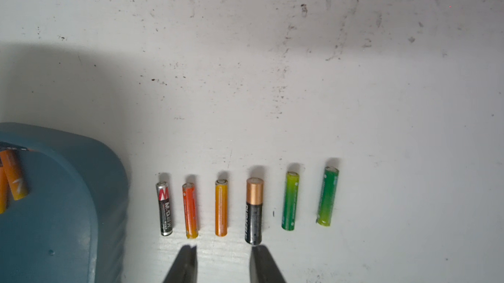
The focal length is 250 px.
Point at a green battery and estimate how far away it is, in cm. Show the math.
Pixel: (331, 175)
Endpoints: (322, 225), (332, 167)
Span in pixels = sqrt((332 - 322)^2 + (225 - 167)^2) = 59 px
Physical span: about 4.4 cm
Depth = focal length * physical span / span in pixels = 250 * 4.4 / 59 = 18.6 cm
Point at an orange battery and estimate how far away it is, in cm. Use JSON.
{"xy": [8, 155], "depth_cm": 21.9}
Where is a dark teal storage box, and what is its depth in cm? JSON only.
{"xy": [58, 232], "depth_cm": 23.0}
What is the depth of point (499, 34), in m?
0.176
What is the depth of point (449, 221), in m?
0.193
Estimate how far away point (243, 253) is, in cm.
21.4
